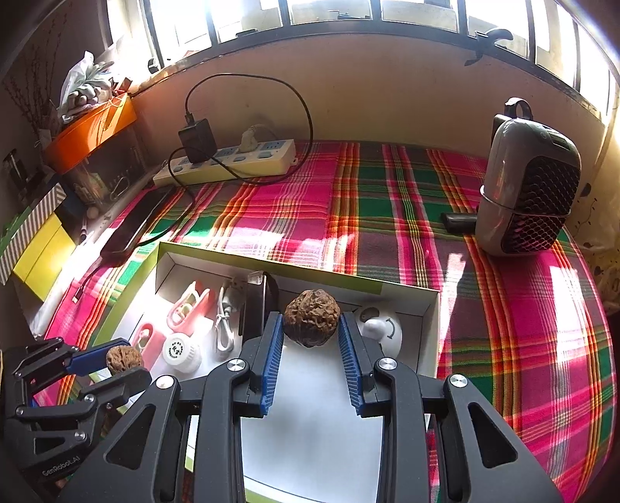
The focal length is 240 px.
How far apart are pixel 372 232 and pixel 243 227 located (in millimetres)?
132

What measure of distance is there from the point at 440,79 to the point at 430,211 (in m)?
0.23

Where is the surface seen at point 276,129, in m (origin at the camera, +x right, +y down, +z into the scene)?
(-0.056, -0.235, 0.383)

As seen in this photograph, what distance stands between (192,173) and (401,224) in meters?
0.31

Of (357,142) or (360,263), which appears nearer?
(360,263)

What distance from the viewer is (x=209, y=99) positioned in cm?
34.8

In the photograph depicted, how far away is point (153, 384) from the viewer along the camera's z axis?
0.06 metres

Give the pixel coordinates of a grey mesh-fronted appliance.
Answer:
(530, 186)

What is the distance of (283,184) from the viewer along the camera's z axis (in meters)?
0.30

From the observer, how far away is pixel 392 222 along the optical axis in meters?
0.23

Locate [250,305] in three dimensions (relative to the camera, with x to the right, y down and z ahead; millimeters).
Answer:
(-38, 30, 151)

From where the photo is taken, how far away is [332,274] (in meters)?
0.15

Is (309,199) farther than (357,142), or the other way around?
(357,142)

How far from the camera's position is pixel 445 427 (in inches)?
2.10

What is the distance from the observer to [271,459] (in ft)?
0.35

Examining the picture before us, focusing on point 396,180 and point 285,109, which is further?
point 285,109

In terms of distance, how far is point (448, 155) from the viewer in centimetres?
31.8

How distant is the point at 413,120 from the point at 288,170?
8.89 inches
